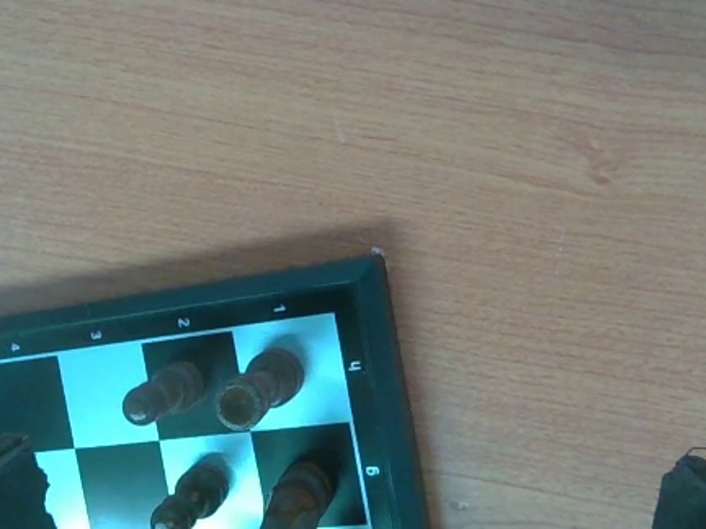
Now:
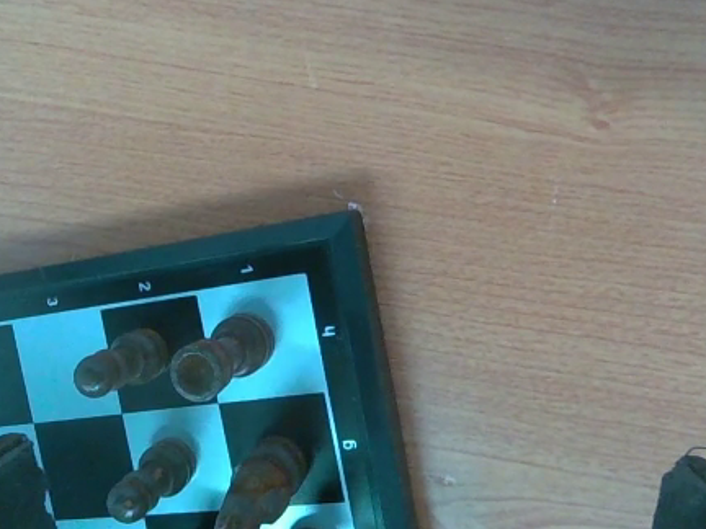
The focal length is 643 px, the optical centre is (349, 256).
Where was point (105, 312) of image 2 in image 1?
[145, 346]
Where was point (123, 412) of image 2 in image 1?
[160, 438]
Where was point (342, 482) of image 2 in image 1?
[365, 506]
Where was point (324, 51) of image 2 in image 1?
[351, 110]
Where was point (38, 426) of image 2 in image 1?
[79, 451]
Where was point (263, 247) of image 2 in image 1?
[294, 288]
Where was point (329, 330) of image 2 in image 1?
[354, 365]
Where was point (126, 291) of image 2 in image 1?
[166, 326]
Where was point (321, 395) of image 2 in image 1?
[346, 425]
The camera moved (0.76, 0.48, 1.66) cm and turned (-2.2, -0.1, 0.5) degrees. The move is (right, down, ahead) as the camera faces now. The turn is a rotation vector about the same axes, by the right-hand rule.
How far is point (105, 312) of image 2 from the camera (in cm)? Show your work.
In image 1: (145, 346)
Lens distortion: small
With the camera's turn undone = (145, 346) rotated by (2.2, 0.1, -0.5) degrees = (148, 323)
Disparity in x = 148 - 105 = 43 px
Pixels from centre = 148 - 349 = -201 px
Depth = (focal length · move right - pixels from centre · move ahead) / disparity = (643 · 0.76 - (-201) · 1.66) / 43 = (488.68 - (-333.66)) / 43 = 822.34 / 43 = 19.1 cm
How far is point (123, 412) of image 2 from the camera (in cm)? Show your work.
In image 1: (160, 438)
Lens distortion: small
With the camera's turn undone = (160, 438) rotated by (2.2, 0.1, -0.5) degrees = (165, 413)
Disparity in x = 165 - 123 = 42 px
Pixels from centre = 165 - 349 = -184 px
Depth = (focal length · move right - pixels from centre · move ahead) / disparity = (643 · 0.76 - (-184) · 1.66) / 42 = (488.68 - (-305.44)) / 42 = 794.12 / 42 = 18.9 cm
